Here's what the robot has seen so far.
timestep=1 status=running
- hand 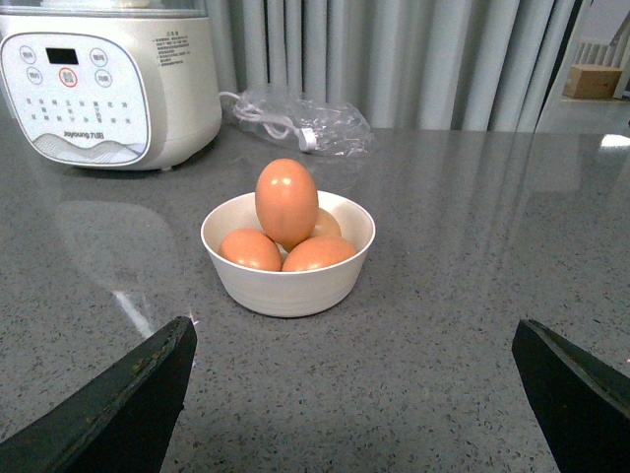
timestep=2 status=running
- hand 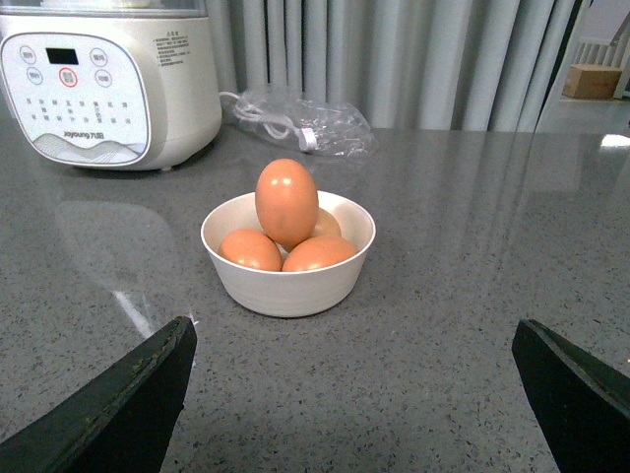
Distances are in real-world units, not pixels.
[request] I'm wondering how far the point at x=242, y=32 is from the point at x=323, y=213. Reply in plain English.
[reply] About 46.2 centimetres, straight-line.
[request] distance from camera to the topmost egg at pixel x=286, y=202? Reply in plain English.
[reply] Approximately 25.3 centimetres.
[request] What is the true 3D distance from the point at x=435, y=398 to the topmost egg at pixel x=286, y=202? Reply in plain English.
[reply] Straight line: 14.3 centimetres.
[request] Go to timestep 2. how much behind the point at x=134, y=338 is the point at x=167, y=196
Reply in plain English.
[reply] I'd say 18.0 centimetres.
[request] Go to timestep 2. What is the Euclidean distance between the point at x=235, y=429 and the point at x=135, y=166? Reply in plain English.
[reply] About 34.9 centimetres, straight-line.
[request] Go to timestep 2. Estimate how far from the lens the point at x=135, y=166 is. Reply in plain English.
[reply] Around 44.1 centimetres.
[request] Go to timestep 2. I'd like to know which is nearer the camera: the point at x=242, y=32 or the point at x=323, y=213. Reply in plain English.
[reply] The closer one is the point at x=323, y=213.
